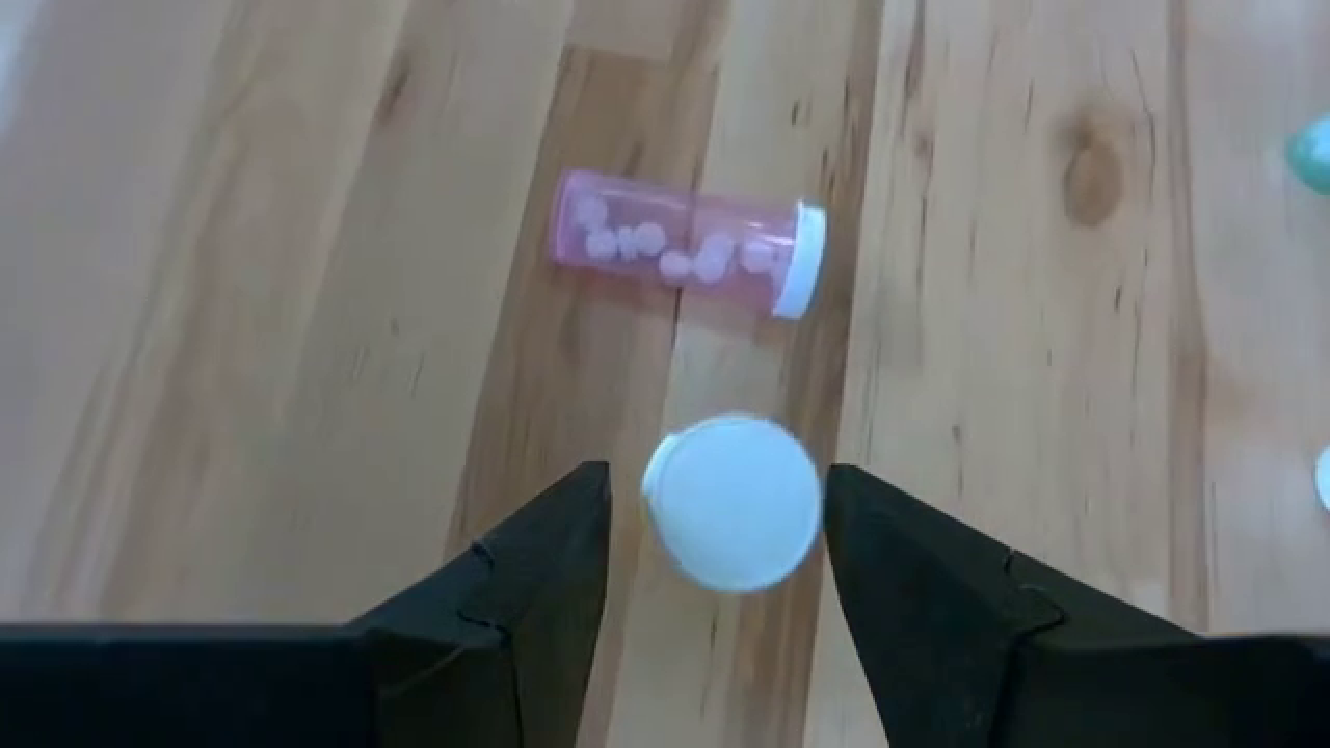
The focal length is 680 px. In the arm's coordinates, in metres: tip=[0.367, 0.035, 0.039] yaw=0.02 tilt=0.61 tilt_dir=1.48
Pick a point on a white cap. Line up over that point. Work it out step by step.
White cap: pixel (732, 487)
Where the gripper would land: (731, 497)
Error right in the picture ≈ -0.002 m
Error up in the picture ≈ 0.001 m
Picture right, in the arm's axes = (cos(yaw), sin(yaw)) = (cos(0.02), sin(0.02)) = (1.000, 0.020)
Picture up, in the arm's axes = (-sin(yaw), cos(yaw)) = (-0.020, 1.000)
Move = error right × picture right + error up × picture up = -0.002 × (1.000, 0.020) + 0.001 × (-0.020, 1.000) = (-0.002, 0.001) m
Target = tip + move = (0.367, 0.035) + (-0.002, 0.001) = (0.365, 0.036) m
Length of the move = √((-0.002)² + 0.001²) = 0.002 m
Lined up already (within 0.02 m)? 0.002 < 0.02, so yes
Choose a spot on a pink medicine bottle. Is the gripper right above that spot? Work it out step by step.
Pink medicine bottle: pixel (657, 235)
Where the gripper would land: (731, 497)
Error right in the picture ≈ -0.011 m
Error up in the picture ≈ 0.069 m
Picture right, in the arm's axes = (cos(yaw), sin(yaw)) = (cos(0.02), sin(0.02)) = (1.000, 0.020)
Picture up, in the arm's axes = (-sin(yaw), cos(yaw)) = (-0.020, 1.000)
Move = error right × picture right + error up × picture up = -0.011 × (1.000, 0.020) + 0.069 × (-0.020, 1.000) = (-0.012, 0.069) m
Target = tip + move = (0.367, 0.035) + (-0.012, 0.069) = (0.355, 0.104) m
Length of the move = √((-0.012)² + 0.069²) = 0.070 m
Lined up (within 0.02 m)? 0.070 ≥ 0.02, so no
